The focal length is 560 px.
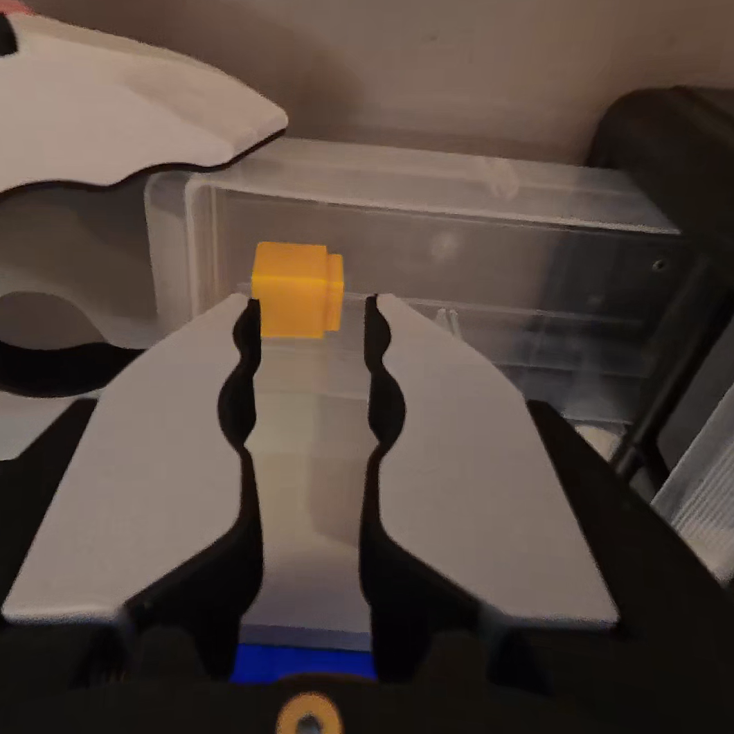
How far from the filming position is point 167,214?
0.116m

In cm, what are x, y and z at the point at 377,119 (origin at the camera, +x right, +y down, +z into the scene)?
(0.1, -7.3, 16.1)

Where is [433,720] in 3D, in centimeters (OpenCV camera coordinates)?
(0.5, 3.1, 5.2)

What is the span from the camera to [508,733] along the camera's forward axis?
5.2 cm

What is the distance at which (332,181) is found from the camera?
0.116 m

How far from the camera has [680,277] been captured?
0.529ft

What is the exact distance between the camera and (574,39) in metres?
0.149

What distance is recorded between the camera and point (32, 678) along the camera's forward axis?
2.15 inches

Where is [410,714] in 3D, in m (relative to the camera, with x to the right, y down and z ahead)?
(0.003, 0.031, 0.052)

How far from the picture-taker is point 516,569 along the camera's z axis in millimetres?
70

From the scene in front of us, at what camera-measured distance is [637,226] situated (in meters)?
0.126

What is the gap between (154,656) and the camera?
57mm
